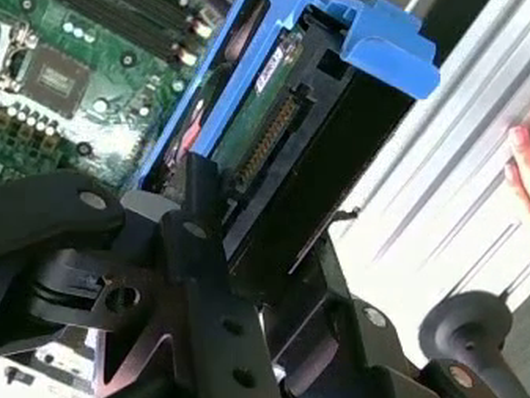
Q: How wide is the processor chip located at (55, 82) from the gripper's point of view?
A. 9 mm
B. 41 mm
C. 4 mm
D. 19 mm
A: B.
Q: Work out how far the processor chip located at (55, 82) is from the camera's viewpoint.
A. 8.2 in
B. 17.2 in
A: B.
